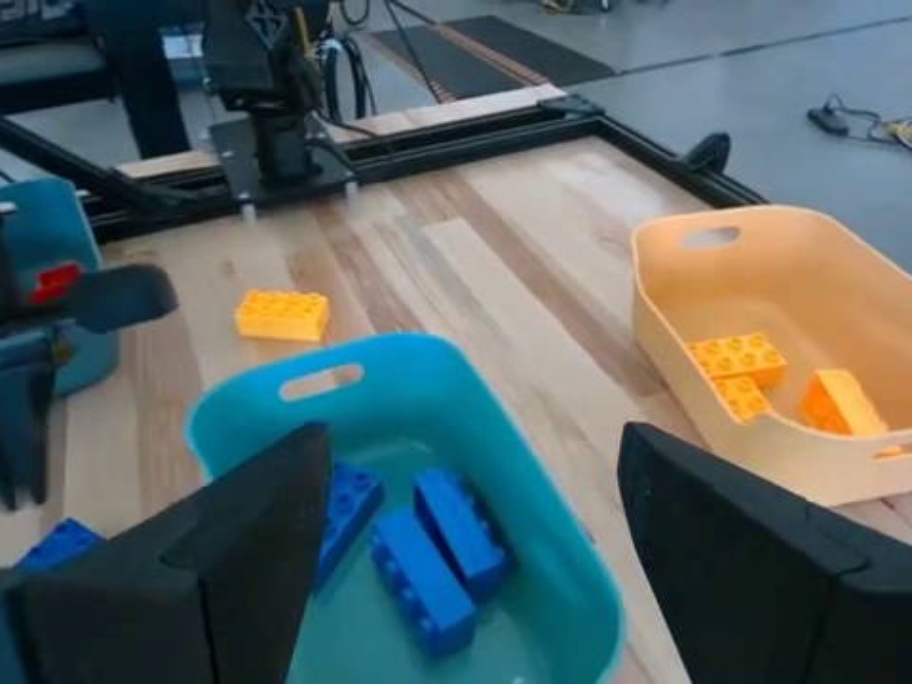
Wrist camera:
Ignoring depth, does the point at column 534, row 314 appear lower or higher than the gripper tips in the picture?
Higher.
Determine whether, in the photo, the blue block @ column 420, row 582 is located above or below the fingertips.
Below.
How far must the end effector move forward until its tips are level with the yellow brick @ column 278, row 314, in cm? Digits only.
34.1
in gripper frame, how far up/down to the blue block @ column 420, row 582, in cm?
down: 14.3
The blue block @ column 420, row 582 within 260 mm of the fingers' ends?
Yes.
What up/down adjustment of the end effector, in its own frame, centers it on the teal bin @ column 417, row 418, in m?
down: 0.115
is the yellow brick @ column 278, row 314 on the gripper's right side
No.
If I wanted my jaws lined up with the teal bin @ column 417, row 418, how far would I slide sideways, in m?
left: 0.013
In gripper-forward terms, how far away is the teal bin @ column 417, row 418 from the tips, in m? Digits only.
0.233
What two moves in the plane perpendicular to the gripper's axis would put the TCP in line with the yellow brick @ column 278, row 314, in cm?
left: 11.7 and down: 8.3
